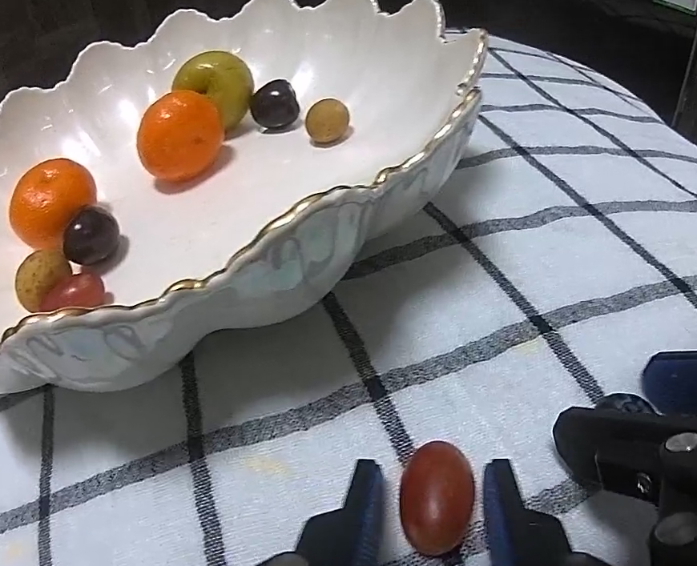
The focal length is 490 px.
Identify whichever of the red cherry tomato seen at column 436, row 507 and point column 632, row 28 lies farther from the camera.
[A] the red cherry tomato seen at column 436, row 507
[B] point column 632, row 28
B

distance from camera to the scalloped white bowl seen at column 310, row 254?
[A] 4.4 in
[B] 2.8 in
A

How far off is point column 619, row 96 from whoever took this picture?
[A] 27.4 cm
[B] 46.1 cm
A

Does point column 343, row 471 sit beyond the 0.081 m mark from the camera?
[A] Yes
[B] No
A

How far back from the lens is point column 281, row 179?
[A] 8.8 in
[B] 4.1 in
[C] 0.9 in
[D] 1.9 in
A

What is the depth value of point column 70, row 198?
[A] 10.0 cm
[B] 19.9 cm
B

